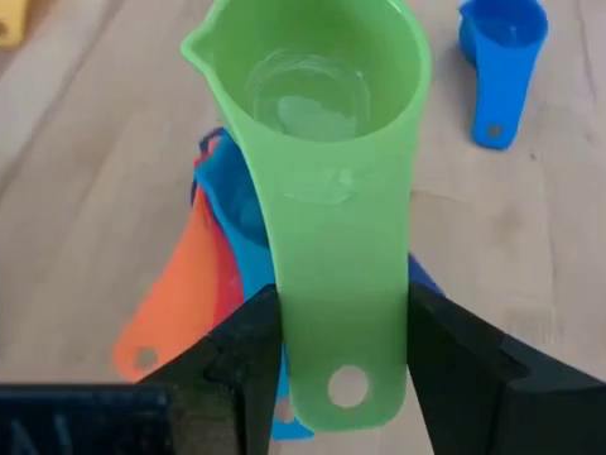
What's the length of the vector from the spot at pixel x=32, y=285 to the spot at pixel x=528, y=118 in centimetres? Around 33.8 cm
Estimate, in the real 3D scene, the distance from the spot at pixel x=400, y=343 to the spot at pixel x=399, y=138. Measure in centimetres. Around 5.3 cm
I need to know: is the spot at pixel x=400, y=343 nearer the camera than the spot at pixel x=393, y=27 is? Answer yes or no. Yes
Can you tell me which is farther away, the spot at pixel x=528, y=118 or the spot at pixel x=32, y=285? The spot at pixel x=528, y=118
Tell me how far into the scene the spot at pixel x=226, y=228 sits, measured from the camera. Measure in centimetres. Around 16.3 cm
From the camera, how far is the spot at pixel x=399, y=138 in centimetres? Around 11.1 cm
